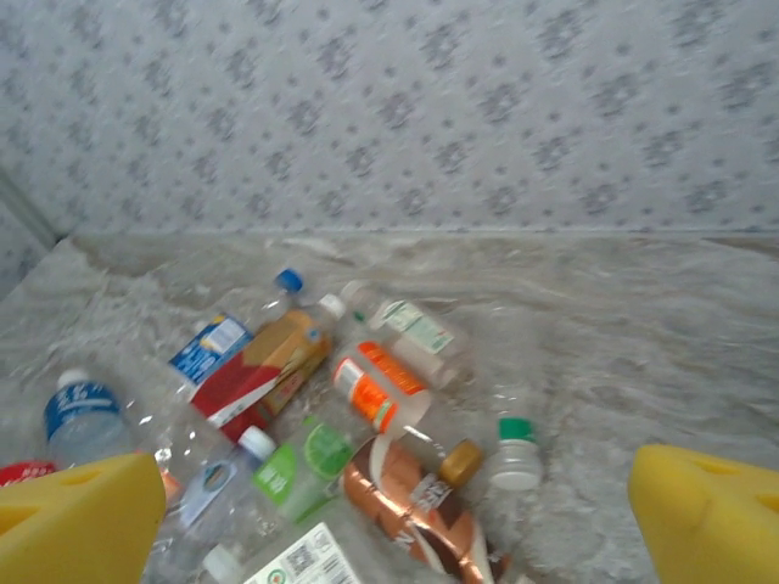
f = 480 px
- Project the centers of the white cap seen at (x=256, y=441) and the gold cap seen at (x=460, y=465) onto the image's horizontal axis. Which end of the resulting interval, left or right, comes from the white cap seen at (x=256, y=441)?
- left
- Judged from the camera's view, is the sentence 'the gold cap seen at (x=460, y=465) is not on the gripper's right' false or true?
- false
